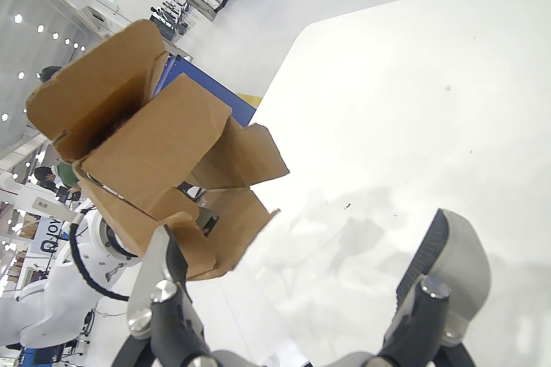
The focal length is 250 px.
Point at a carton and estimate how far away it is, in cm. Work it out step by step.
Position in the image: (130, 146)
Edges: (92, 50), (244, 251)
Size in the image = √((244 − 92)² + (251 − 50)²) = 252 px
Actual size ≈ 13.2 cm
Distance from the camera = focal length × actual size ÷ size in the image = 250 × 13.2 ÷ 252 = 13.1 cm
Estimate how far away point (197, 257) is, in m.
0.15
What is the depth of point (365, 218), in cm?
34.4
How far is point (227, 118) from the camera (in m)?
0.15
